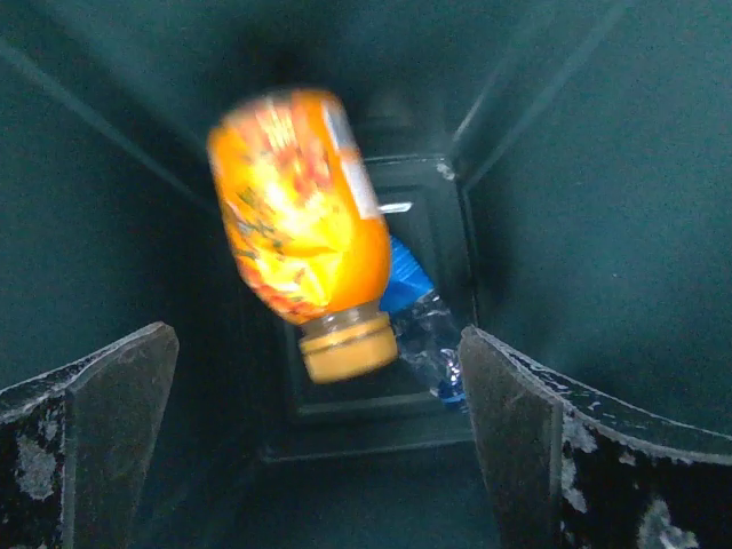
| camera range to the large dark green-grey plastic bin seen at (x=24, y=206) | 179 millimetres |
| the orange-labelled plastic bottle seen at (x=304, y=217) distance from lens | 240 millimetres |
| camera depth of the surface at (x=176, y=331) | 296 millimetres |
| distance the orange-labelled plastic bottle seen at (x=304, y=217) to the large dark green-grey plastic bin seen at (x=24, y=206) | 117 millimetres |
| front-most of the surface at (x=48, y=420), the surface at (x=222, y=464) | The surface at (x=48, y=420) |
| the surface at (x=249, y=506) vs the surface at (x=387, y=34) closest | The surface at (x=387, y=34) |
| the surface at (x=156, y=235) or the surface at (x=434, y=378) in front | The surface at (x=156, y=235) |
